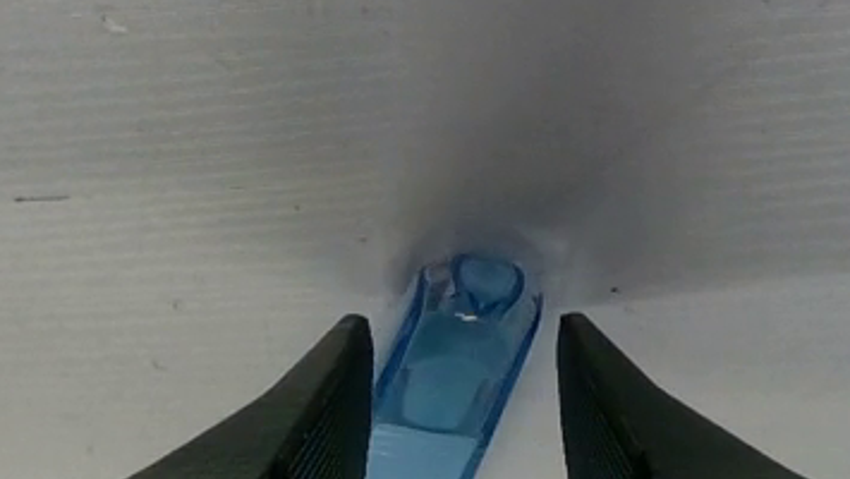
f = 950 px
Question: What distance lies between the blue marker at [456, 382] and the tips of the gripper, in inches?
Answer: 0.6 in

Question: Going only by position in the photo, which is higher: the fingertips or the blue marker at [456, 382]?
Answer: the fingertips

